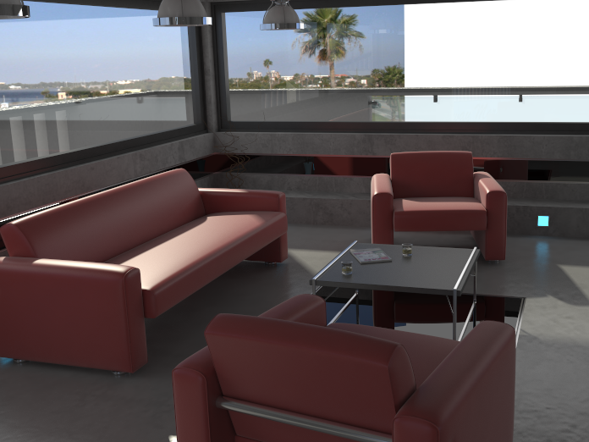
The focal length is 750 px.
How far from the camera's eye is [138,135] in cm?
771

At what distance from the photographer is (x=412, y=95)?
26.9ft

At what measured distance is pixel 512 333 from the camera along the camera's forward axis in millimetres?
3325

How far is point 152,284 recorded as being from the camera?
468cm

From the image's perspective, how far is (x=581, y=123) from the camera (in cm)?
759

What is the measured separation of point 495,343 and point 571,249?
164 inches

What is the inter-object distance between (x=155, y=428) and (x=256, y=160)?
5.20m

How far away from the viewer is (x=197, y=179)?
8620mm

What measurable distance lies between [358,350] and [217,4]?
6.81m

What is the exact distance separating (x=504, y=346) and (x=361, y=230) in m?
4.80

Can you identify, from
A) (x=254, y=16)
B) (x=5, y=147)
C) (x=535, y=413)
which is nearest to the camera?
(x=535, y=413)

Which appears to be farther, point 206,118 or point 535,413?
point 206,118

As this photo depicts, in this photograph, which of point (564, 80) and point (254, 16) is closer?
point (564, 80)

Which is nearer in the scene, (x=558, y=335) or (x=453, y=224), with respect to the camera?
(x=558, y=335)

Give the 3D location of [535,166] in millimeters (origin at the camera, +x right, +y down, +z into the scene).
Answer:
(2516, -570, 7721)

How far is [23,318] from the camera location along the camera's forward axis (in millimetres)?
4733

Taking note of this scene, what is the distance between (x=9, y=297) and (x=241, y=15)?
5.01 m

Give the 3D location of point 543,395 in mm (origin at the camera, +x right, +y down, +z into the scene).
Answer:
(1381, 964, 4102)

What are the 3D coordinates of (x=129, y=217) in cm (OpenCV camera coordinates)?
(-126, -3, 581)

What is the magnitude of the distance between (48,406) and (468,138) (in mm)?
5219

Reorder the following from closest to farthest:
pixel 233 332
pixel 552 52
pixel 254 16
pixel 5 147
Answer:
pixel 233 332, pixel 5 147, pixel 552 52, pixel 254 16

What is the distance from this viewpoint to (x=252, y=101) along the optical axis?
8883mm

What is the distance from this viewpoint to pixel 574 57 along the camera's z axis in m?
7.52
